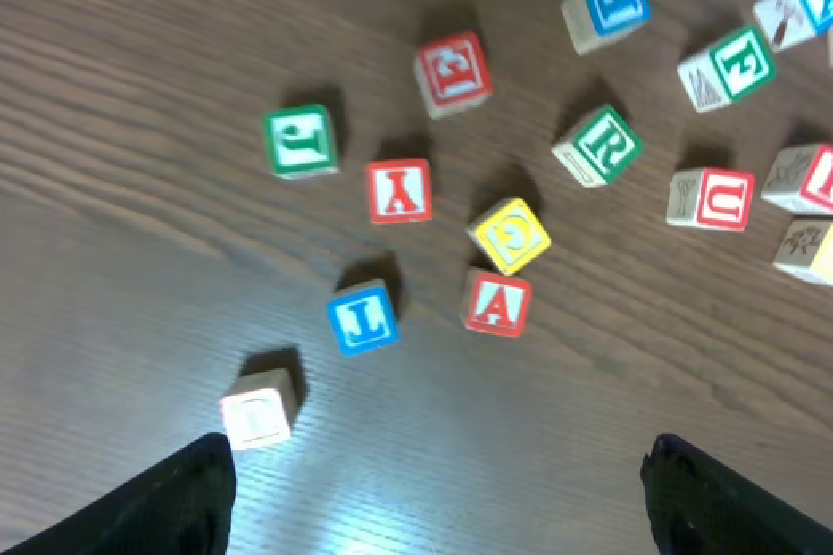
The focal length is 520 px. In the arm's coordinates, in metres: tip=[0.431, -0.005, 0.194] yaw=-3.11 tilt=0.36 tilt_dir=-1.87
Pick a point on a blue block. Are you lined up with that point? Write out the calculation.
Blue block: at (359, 311)
Spot straight below the gripper: (392, 309)
Gap right in the picture ≈ -0.017 m
Gap up in the picture ≈ -0.001 m
Picture right, in the arm's axes = (cos(yaw), sin(yaw)) = (cos(-3.11), sin(-3.11)) = (-1.000, -0.032)
Picture up, in the arm's axes = (-sin(yaw), cos(yaw)) = (0.032, -1.000)
Move = gap right × picture right + gap up × picture up = -0.017 × (-1.000, -0.032) + (-0.001) × (0.032, -1.000) = (0.017, 0.002) m
Goal = tip + move = (0.431, -0.005) + (0.017, 0.002) = (0.448, -0.003) m
Distance to move = √(0.017² + 0.002²) = 0.017 m
Lined up (within 0.02 m)? 0.017 < 0.02, so yes
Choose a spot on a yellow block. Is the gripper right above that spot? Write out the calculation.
Yellow block: at (513, 238)
Spot straight below the gripper: (392, 309)
Gap right in the picture ≈ 0.060 m
Gap up in the picture ≈ 0.037 m
Picture right, in the arm's axes = (cos(yaw), sin(yaw)) = (cos(-3.11), sin(-3.11)) = (-1.000, -0.032)
Picture up, in the arm's axes = (-sin(yaw), cos(yaw)) = (0.032, -1.000)
Move = gap right × picture right + gap up × picture up = 0.060 × (-1.000, -0.032) + 0.037 × (0.032, -1.000) = (-0.059, -0.039) m
Goal = tip + move = (0.431, -0.005) + (-0.059, -0.039) = (0.372, -0.044) m
Distance to move = √((-0.059)² + (-0.039)²) = 0.071 m
Lined up (within 0.02 m)? 0.071 ≥ 0.02, so no
